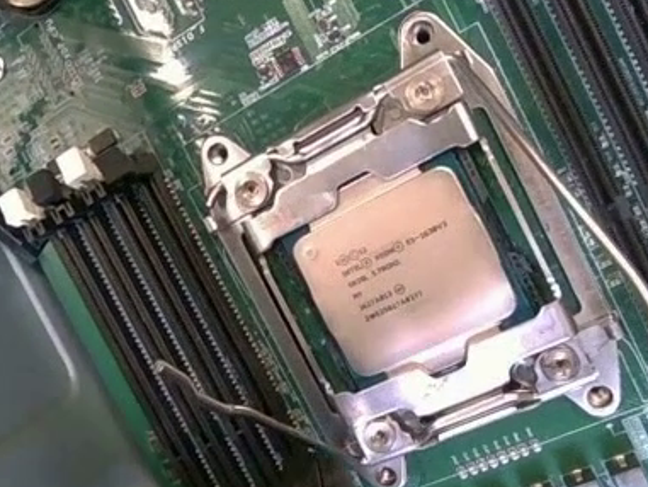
the depth at the motherboard at pixel (570,481) (m)? About 0.165 metres.
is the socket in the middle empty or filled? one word filled
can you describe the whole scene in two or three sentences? a green circuit board fills most of the view, with a square silver processor held in a metal frame near the middle. long dark memory slots run along both sides, and thin metal levers stick out from the frame. there's a blurry grey shape at the left edge.
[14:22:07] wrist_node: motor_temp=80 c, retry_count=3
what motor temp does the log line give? 80 c
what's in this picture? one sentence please it's a close-up of an intel xeon processor sitting in a metal-framed socket on a green motherboard.
